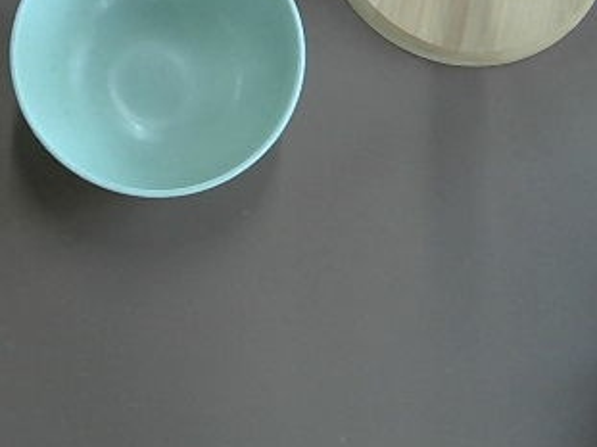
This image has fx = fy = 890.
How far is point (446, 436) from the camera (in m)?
0.421
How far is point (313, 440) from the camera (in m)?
0.422
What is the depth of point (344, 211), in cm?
44.4
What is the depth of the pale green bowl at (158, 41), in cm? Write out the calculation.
Real span ≈ 13.4 cm
Edge pixels: (10, 55), (304, 55)
Apparent span = 304 - 10 = 294 px
Distance = focal length * real span / apparent span = 890 * 13.4 / 294 = 40.6 cm
